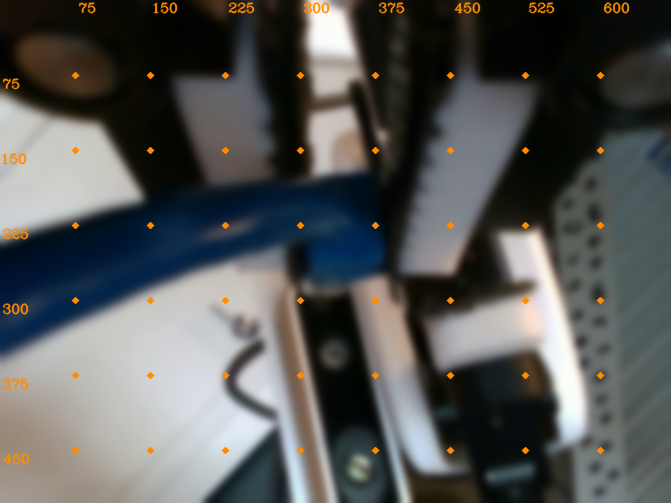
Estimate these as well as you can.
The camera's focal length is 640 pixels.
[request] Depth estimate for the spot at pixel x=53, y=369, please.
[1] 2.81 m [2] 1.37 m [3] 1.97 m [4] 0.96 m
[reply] [2]
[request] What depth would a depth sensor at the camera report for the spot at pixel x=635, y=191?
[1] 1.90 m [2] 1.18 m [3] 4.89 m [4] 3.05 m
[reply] [4]
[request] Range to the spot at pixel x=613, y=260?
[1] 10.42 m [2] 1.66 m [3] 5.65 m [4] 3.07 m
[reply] [4]
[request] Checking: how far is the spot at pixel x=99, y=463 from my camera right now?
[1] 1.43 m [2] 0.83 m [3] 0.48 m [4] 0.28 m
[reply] [1]
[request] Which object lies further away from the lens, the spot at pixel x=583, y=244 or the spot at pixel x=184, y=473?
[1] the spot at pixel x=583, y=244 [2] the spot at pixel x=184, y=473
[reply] [1]
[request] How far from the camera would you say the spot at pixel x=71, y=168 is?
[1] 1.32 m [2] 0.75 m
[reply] [1]
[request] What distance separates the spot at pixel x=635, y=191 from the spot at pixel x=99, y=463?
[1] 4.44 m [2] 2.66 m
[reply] [2]
